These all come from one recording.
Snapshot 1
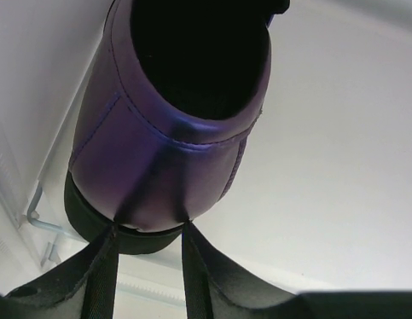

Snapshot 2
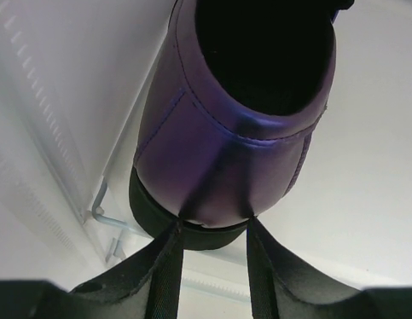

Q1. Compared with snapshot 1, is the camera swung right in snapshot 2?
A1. no

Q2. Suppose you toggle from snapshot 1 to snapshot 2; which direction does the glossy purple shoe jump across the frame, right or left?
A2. right

